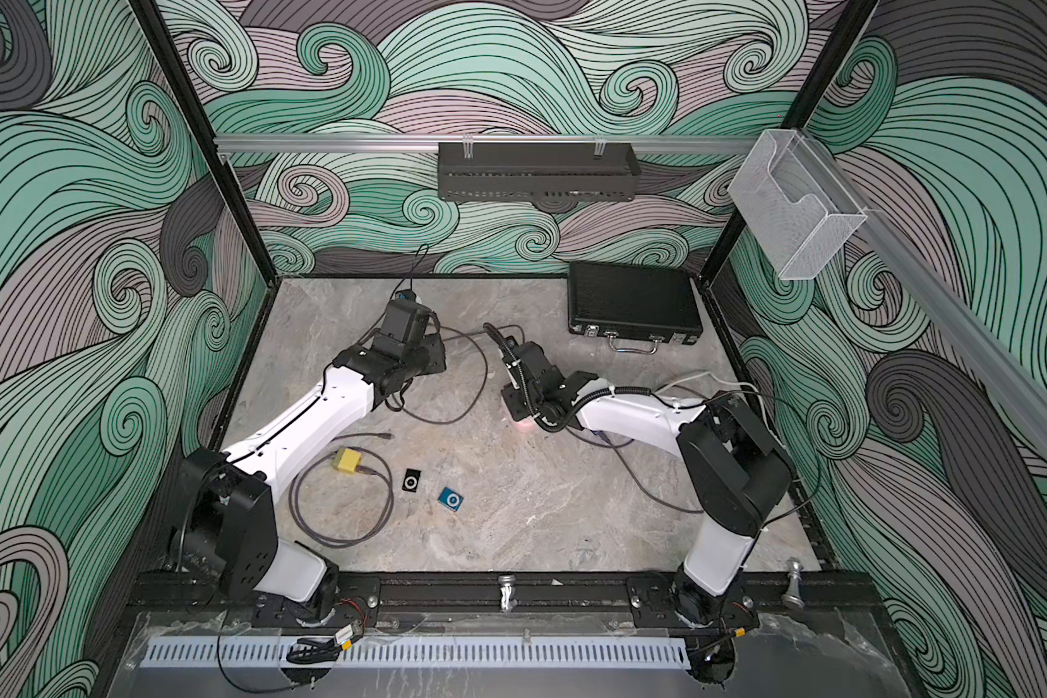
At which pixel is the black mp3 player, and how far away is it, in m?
(412, 477), 0.875 m
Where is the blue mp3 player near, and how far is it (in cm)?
(451, 498), 85.2 cm
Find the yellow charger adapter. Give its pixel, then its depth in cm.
(349, 458), 89.1 cm
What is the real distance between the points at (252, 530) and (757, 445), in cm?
51.7
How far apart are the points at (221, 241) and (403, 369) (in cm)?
67.7
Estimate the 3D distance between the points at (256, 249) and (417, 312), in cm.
71.9
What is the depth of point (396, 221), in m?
1.160
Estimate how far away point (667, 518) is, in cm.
84.1
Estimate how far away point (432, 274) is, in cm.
128.5
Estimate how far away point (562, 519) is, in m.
0.839
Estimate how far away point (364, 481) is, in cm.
88.4
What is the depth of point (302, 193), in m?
1.088
